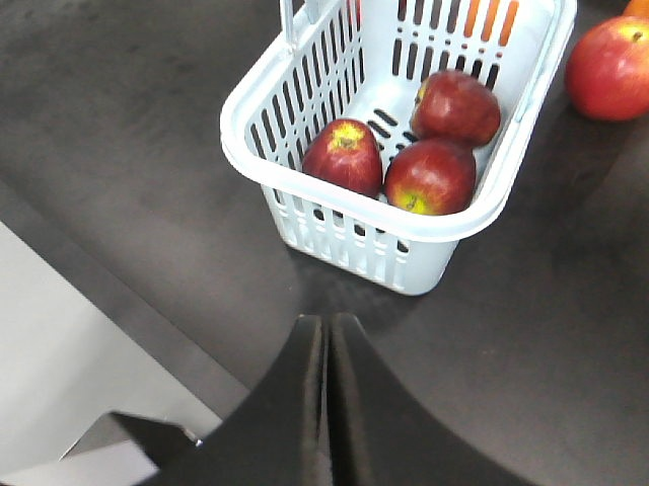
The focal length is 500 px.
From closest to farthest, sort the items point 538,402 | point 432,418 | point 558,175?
point 432,418 → point 538,402 → point 558,175

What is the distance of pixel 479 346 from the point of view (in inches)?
16.14

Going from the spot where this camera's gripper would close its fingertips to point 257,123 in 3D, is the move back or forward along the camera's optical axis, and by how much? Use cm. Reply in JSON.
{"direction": "forward", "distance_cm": 25.6}

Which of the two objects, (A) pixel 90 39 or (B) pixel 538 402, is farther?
(A) pixel 90 39

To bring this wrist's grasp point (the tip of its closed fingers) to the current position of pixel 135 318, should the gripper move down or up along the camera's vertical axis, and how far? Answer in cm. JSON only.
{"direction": "down", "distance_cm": 3.3}

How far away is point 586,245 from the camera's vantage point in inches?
17.84

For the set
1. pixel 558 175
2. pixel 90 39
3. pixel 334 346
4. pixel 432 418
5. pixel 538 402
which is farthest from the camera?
pixel 90 39

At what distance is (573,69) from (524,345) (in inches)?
10.89

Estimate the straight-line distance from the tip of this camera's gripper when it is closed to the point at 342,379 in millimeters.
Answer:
31

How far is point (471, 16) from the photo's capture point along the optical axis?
18.36 inches

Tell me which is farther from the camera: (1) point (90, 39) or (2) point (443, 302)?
(1) point (90, 39)

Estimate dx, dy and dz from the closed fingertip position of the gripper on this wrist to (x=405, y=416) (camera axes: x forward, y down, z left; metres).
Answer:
(-0.043, -0.002, -0.012)

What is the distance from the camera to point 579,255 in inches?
17.63

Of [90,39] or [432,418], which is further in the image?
[90,39]

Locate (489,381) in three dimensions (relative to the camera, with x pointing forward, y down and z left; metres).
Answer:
(0.395, 0.117, -0.129)

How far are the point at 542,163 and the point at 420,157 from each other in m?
0.158

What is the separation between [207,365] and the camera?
0.339 m

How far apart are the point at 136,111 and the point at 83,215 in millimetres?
144

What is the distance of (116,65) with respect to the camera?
2.056ft

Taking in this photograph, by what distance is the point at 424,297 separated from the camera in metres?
0.433

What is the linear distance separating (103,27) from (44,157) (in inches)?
8.60

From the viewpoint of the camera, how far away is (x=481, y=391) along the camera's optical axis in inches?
15.41

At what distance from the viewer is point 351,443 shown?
0.071m

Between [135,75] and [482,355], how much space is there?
0.497m

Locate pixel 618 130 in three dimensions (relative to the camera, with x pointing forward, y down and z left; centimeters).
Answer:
(52.3, -10.2, -30.1)

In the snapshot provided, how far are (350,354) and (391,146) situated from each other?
443 millimetres

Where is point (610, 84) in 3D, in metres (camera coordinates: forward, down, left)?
(0.473, -0.134, -0.266)
